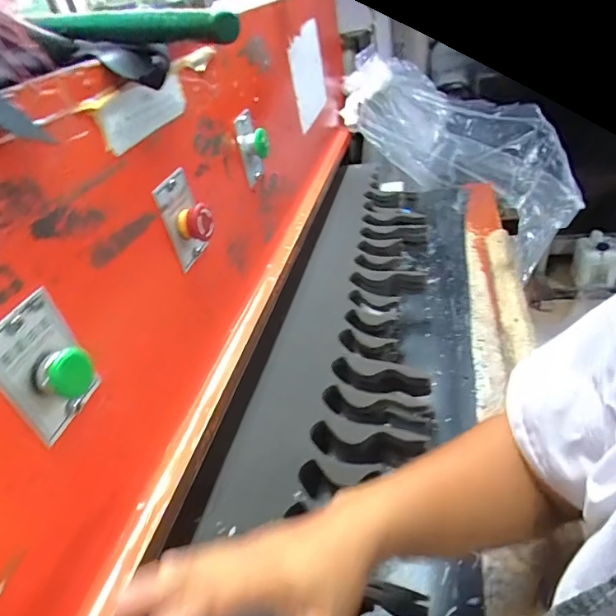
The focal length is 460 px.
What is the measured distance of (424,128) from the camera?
1220 millimetres

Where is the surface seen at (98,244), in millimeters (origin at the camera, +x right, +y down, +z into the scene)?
(-164, -50, 359)

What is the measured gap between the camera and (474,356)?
2.274ft

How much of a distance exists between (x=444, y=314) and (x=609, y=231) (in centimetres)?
209.1

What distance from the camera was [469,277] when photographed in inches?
33.72

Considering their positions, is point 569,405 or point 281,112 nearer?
point 569,405

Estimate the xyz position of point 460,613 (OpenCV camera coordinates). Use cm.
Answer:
(14.5, 28.9, 43.3)

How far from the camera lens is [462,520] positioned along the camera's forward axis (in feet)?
1.167

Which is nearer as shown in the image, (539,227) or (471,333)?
(471,333)

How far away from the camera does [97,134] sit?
35.1cm

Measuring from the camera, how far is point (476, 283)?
2.745 ft

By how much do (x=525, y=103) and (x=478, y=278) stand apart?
72.5cm

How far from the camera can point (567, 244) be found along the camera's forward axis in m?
2.308

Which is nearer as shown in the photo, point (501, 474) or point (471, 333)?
point (501, 474)

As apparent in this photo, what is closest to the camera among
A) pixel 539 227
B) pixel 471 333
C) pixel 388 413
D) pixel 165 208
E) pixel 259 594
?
pixel 259 594

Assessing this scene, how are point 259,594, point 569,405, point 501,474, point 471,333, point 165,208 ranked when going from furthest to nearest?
point 471,333 > point 165,208 > point 501,474 > point 569,405 > point 259,594

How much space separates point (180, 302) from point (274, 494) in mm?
279

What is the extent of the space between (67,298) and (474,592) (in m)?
0.454

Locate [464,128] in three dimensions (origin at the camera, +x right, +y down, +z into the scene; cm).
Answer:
(42.6, -48.8, 124.0)

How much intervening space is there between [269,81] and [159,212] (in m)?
0.377

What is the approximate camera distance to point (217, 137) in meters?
0.527

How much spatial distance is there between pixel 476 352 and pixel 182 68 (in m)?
0.547

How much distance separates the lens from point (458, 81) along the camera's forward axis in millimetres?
1867
